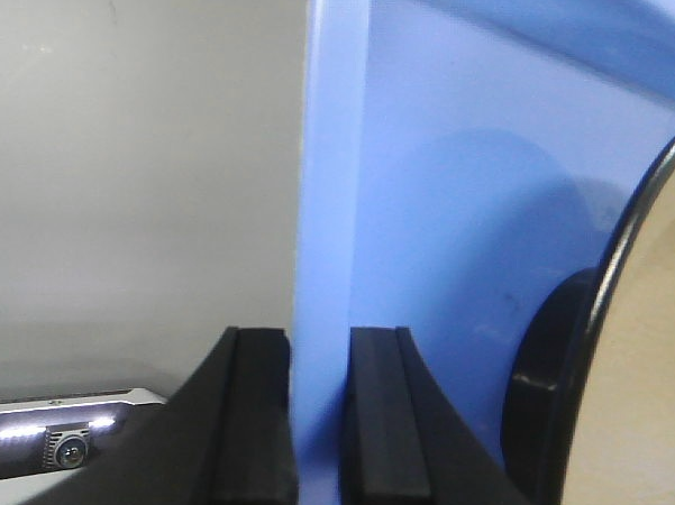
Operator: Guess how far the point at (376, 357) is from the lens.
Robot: 10.2cm or so.
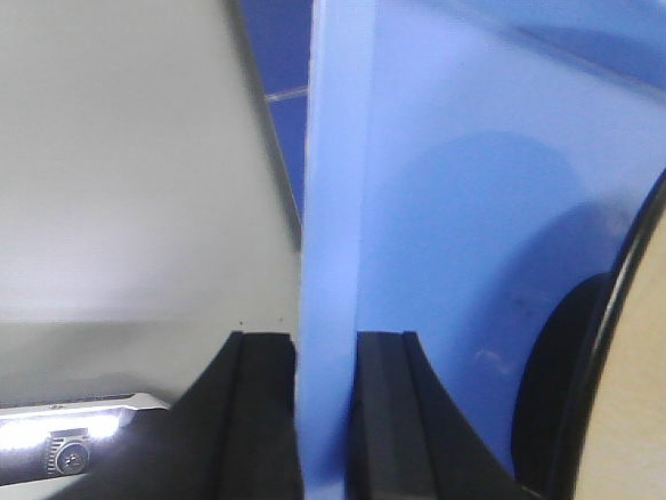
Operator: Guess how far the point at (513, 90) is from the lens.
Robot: 19.7cm or so.
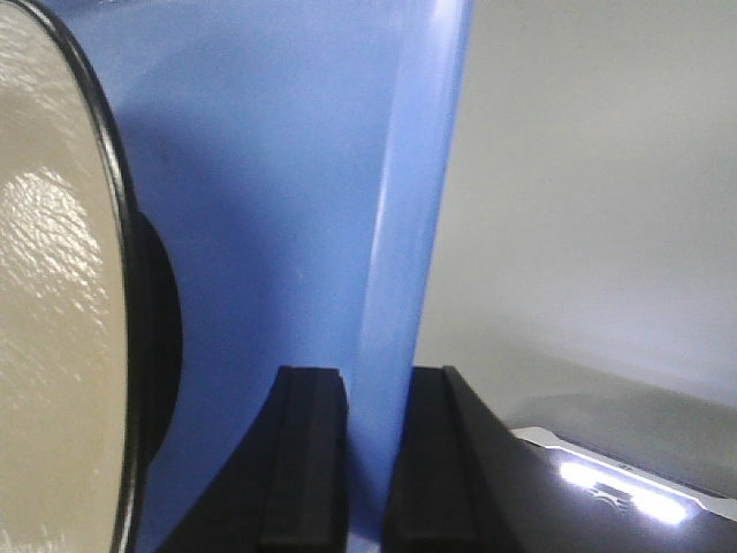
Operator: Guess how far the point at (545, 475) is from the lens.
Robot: 7.7cm or so.
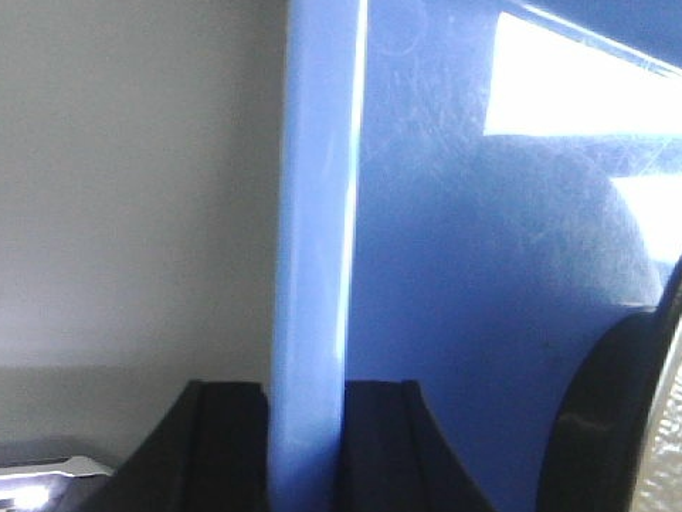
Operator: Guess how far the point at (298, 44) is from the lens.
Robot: 10.5cm or so.
